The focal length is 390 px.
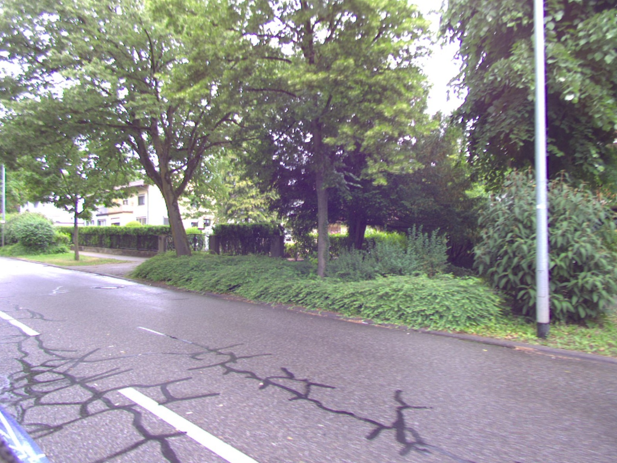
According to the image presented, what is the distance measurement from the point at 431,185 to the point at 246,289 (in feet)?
23.9

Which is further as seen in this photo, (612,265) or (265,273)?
(265,273)

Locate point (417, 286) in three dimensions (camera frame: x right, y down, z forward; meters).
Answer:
(2.11, 1.03, 7.50)

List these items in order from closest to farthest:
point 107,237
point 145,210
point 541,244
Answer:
point 541,244 → point 107,237 → point 145,210

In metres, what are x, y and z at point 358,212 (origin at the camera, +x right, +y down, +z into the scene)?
(1.92, -0.69, 14.83)

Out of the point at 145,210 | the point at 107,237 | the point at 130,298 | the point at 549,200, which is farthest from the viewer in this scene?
the point at 145,210

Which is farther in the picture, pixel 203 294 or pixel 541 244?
pixel 203 294

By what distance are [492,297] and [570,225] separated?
1.73 meters

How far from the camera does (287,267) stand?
10.7 metres

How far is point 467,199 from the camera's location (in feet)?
43.5

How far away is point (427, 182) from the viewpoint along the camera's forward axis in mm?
15674

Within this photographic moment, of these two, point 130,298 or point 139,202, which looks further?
point 139,202

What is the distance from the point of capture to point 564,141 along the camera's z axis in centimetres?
1004

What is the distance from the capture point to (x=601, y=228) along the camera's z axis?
6772mm

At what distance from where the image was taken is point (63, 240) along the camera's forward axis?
27.4 m

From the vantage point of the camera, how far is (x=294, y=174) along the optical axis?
14327mm

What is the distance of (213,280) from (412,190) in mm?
7005

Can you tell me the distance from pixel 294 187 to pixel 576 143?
28.4ft

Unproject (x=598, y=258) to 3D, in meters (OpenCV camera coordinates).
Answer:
(4.86, 0.44, 6.47)

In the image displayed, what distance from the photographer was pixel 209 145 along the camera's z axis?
14.4 m

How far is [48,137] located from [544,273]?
1464 cm

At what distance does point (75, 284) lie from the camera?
1216 cm

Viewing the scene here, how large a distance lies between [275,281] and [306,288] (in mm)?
1230
